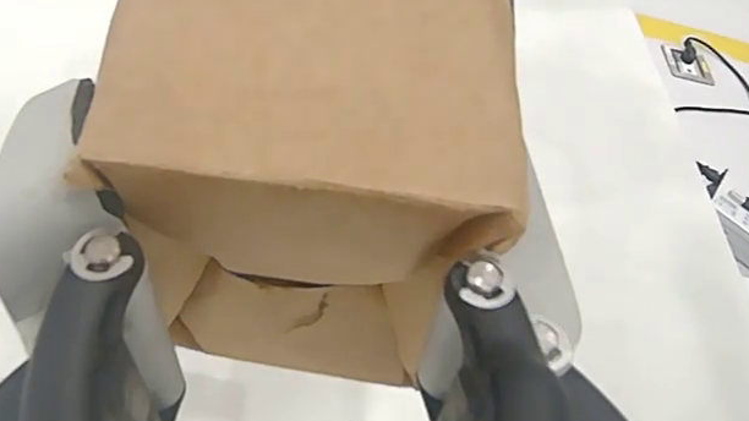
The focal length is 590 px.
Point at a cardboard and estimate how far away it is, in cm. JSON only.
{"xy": [306, 114], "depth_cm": 9.7}
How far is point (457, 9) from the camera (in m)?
0.108
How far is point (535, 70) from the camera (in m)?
0.413
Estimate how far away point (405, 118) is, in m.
0.097
